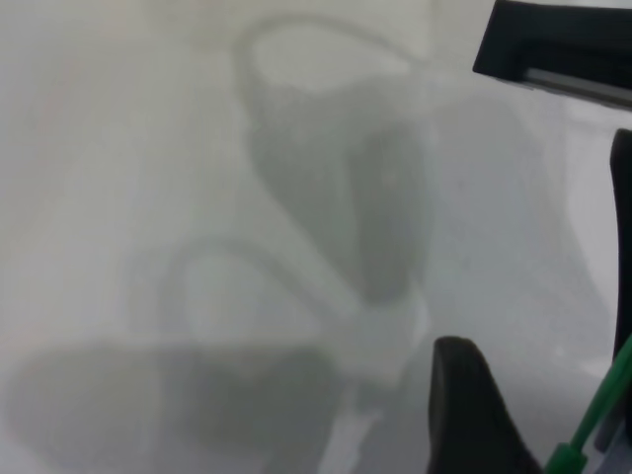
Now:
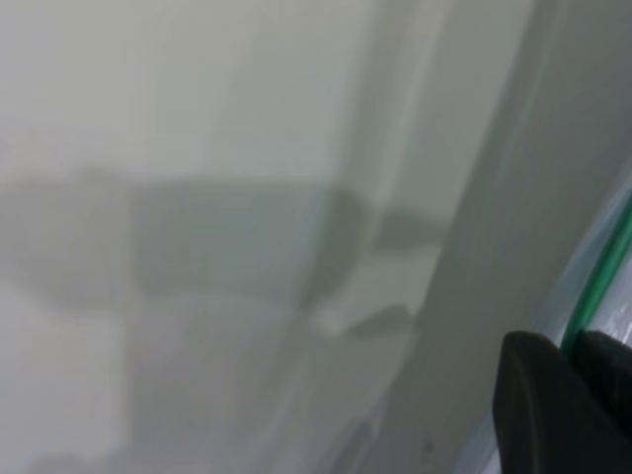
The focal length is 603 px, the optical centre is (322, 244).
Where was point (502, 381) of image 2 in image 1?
on the gripper
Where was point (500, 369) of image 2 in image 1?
on the gripper
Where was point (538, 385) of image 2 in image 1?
on the gripper
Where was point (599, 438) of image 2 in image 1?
on the gripper
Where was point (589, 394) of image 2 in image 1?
on the gripper
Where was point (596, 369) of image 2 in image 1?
on the gripper
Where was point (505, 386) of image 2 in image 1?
on the gripper
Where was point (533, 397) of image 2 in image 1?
on the gripper
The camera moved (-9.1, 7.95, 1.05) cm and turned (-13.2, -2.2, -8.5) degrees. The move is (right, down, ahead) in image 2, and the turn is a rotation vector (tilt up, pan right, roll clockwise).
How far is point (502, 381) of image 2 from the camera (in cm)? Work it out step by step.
Match in image 1: it moves with the camera, so can't triangulate
Estimated depth ≈ 12.4 cm
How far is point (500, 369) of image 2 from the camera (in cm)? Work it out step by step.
Match in image 1: it moves with the camera, so can't triangulate
Estimated depth ≈ 12.6 cm
